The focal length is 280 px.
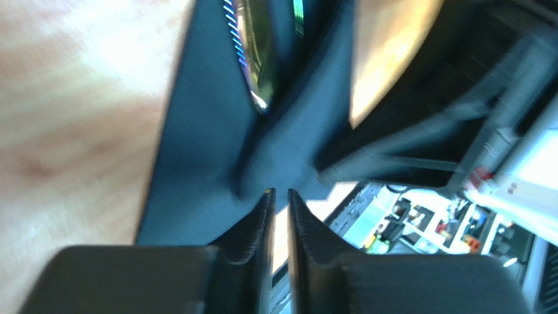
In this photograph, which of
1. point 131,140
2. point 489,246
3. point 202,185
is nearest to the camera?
point 131,140

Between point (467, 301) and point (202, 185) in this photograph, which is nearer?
point (467, 301)

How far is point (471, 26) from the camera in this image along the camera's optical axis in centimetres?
12.9

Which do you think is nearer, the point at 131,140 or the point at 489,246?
the point at 131,140

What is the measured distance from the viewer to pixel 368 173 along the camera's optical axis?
178 millimetres

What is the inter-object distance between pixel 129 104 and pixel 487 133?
0.520ft

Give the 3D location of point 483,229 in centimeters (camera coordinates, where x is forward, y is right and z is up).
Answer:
(401.0, 285.9, -100.7)

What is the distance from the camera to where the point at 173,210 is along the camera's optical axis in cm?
13.0

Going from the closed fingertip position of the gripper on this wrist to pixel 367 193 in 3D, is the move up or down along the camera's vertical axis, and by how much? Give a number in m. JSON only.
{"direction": "down", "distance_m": 0.043}

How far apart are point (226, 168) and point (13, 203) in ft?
0.270

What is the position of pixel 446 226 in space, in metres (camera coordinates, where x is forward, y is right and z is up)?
(4.065, 2.368, -0.971)

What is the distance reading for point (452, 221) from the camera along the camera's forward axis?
4.111 metres

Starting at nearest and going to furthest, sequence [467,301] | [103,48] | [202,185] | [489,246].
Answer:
[467,301] → [103,48] → [202,185] → [489,246]

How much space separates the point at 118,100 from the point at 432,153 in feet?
0.514

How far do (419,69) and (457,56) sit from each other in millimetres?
21

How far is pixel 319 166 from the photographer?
0.181 m

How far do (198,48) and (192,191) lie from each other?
67mm

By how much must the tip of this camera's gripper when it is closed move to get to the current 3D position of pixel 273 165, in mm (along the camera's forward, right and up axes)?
(12, -5, 15)

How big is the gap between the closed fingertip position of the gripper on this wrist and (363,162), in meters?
0.055

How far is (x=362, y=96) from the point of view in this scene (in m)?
0.246

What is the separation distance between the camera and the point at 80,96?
77mm

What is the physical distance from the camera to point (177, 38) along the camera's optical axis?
9.0 cm

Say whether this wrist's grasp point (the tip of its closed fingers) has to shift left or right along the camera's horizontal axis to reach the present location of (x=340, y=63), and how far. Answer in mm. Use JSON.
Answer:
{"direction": "right", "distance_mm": 31}

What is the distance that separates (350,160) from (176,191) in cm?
9.7

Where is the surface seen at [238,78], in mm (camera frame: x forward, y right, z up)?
(119, -19, 34)

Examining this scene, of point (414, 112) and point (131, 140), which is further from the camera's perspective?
point (414, 112)

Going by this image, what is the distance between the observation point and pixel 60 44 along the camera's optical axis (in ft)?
0.224
